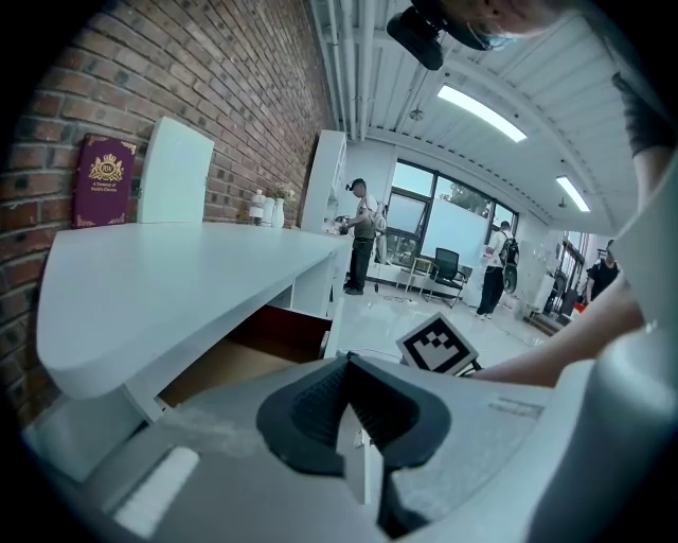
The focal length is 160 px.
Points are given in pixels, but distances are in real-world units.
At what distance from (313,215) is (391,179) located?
1.912 metres

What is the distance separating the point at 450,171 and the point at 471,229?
133.2cm

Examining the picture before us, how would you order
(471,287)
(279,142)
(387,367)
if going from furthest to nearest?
(471,287), (279,142), (387,367)

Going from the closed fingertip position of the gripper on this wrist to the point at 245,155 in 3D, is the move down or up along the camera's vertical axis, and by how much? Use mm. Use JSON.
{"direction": "up", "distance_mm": 712}

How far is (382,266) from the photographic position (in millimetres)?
2962

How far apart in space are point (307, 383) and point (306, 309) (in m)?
0.890

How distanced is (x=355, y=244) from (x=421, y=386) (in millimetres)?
2132

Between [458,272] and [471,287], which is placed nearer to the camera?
[458,272]

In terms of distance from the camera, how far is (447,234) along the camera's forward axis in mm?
2991

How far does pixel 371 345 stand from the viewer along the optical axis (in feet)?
3.951

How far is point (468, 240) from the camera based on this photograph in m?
2.966

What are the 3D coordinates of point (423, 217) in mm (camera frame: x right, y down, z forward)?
(1641, -1233, 2980)

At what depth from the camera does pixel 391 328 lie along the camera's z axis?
4.972 ft

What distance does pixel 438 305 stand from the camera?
2456 mm

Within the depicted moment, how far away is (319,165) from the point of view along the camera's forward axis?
1496 mm

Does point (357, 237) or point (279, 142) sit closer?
point (279, 142)

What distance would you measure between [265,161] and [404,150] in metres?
2.810

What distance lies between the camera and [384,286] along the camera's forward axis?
290.4 cm

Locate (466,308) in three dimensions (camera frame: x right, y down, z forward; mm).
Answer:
(2422, 592, 2670)

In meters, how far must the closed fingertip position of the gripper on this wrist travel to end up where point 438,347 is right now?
0.096

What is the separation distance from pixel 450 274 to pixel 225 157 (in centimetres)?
326.1

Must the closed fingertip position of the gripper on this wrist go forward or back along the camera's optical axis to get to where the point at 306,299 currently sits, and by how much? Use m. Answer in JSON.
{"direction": "forward", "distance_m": 0.802}

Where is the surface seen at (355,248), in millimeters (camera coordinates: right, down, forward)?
(167, -398, 2156)

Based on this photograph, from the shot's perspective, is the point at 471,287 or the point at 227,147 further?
the point at 471,287

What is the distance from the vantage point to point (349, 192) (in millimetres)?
2626

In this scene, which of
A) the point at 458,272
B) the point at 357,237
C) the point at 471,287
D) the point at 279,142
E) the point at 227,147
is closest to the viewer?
the point at 227,147

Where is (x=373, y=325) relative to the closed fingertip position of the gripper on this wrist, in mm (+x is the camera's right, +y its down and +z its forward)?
(286, 406, 1403)
